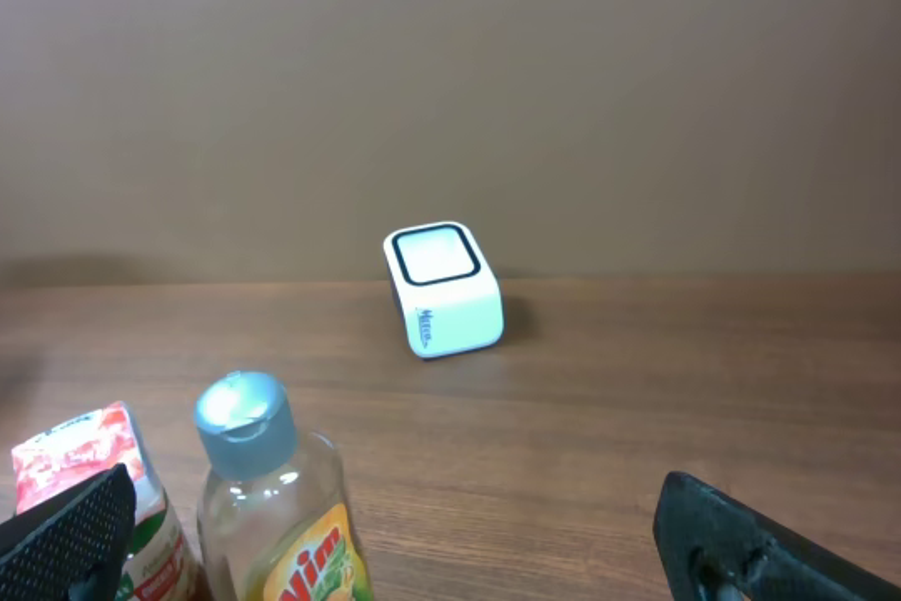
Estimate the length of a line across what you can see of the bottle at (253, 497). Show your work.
Real size ≈ 5.3 cm
Edges: (198, 510), (343, 476)
Size in the image = √((343 - 198)² + (510 - 476)²) = 149 px
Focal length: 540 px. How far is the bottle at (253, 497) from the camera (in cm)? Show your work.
Depth = focal length · real size / size in the image = 540 · 5.3 / 149 = 19.2 cm
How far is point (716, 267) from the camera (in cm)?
56.7
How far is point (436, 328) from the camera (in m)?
0.486
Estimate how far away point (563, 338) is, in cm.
49.8
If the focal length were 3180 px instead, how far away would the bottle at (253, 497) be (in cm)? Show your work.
Depth = focal length · real size / size in the image = 3180 · 5.3 / 149 = 113.1 cm
